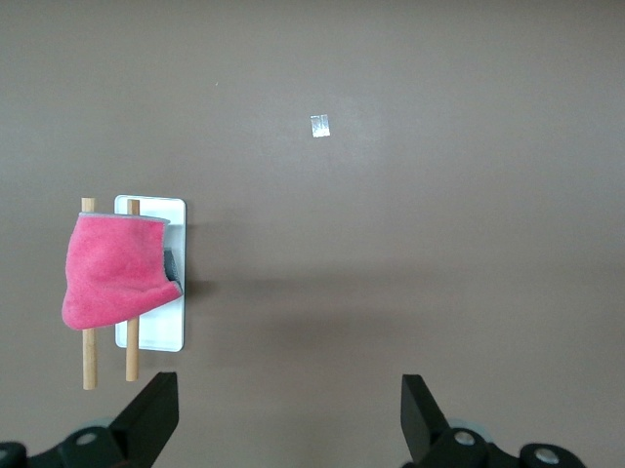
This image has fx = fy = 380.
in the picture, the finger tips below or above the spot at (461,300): Below.
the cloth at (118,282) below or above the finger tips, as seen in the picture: Above.
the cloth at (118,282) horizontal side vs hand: Left.
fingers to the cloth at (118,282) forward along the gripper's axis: 0.29 metres.
